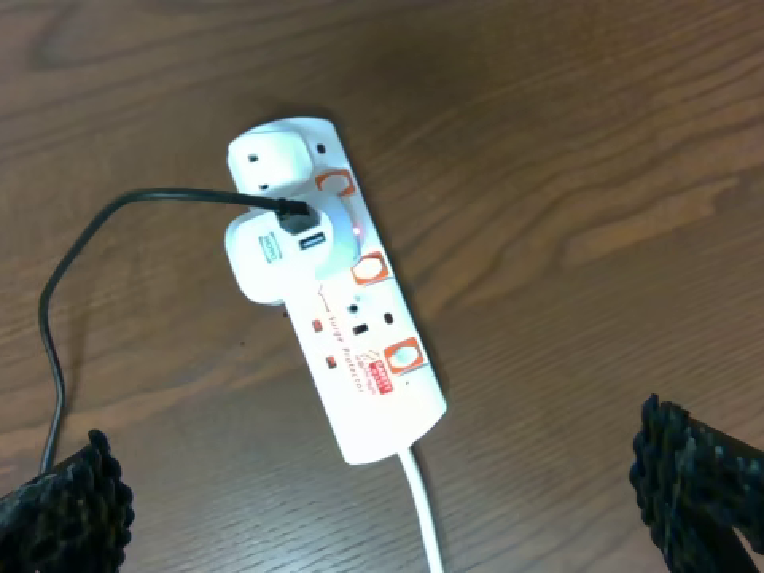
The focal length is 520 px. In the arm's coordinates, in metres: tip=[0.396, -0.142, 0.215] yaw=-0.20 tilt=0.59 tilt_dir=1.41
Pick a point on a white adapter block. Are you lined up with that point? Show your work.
White adapter block: pixel (311, 265)
Spot straight below the gripper: (373, 404)
Error right in the picture ~ -0.032 m
Error up in the picture ~ 0.073 m
Picture right, in the arm's axes = (cos(yaw), sin(yaw)) = (cos(-0.20), sin(-0.20)) = (0.980, -0.199)
Picture up, in the arm's axes = (-sin(yaw), cos(yaw)) = (0.199, 0.980)
Move = error right * picture right + error up * picture up = -0.032 * (0.980, -0.199) + 0.073 * (0.199, 0.980) = (-0.017, 0.078) m
Goal = tip + move = (0.396, -0.142) + (-0.017, 0.078) = (0.379, -0.064) m
Length of the move = sqrt((-0.017)**2 + 0.078**2) = 0.080 m
Lined up (within 0.02 m)? 0.080 >= 0.02, so no
